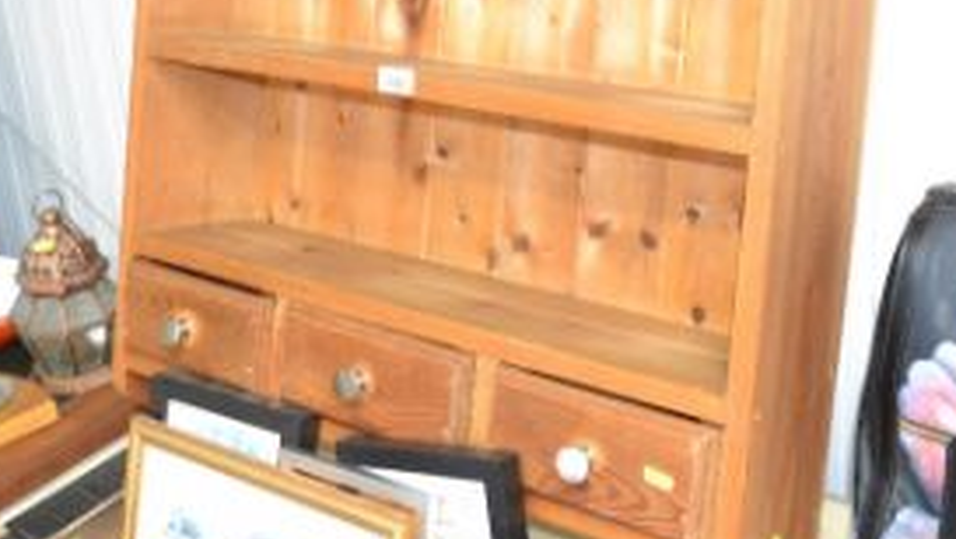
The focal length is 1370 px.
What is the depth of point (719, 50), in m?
1.029
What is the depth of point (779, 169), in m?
0.876
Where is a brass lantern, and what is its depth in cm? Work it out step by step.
Location: (64, 302)
Edge pixels: (50, 194), (75, 393)
Apparent size = sqrt((75 - 50)^2 + (393 - 194)^2) = 201 px
True size ≈ 17.9 cm
Distance = focal length * true size / apparent size = 1370 * 17.9 / 201 = 122.0 cm
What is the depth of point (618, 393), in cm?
94.7
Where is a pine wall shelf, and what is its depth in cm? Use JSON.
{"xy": [527, 78], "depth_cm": 104.3}
